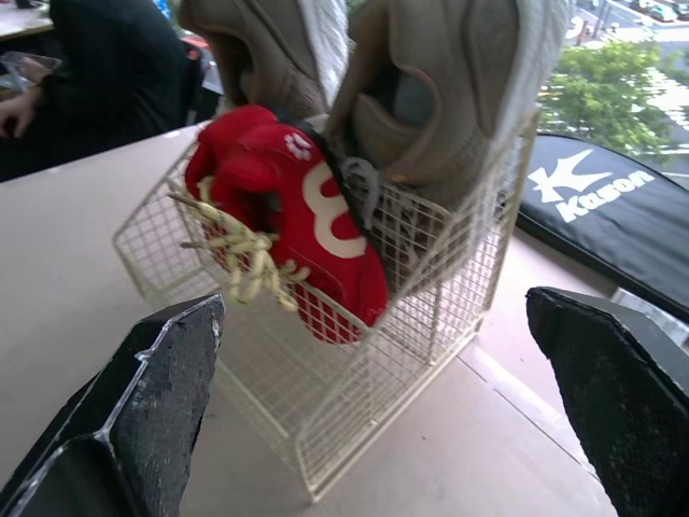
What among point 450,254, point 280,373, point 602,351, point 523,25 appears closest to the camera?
point 602,351

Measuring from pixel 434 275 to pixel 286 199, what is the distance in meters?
0.107

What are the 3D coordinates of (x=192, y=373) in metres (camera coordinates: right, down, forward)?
(-0.031, 0.022, 0.084)

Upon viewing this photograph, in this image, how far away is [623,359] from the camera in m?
0.069

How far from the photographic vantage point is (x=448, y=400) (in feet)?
1.168

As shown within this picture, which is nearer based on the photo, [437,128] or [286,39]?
[437,128]

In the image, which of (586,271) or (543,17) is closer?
(543,17)

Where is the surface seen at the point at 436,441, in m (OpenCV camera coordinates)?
(0.071, 0.141, 0.332)

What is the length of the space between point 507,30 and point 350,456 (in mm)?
299

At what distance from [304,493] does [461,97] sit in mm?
284

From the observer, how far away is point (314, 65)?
31.9 centimetres

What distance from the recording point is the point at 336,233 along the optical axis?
242 millimetres

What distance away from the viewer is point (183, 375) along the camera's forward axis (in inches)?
3.16

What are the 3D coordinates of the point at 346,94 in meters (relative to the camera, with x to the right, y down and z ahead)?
(0.000, -0.099, 0.247)

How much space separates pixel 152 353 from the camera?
0.229 ft

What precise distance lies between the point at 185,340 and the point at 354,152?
0.640 ft

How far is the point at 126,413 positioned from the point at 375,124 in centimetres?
21.3

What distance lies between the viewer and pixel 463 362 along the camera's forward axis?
1.247 feet

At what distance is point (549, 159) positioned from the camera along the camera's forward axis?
1.763ft

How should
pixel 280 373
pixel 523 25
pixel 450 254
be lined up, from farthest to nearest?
pixel 280 373, pixel 450 254, pixel 523 25

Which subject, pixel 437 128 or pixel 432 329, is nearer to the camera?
pixel 437 128

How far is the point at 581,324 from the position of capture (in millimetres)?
81

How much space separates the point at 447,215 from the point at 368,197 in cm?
4.7
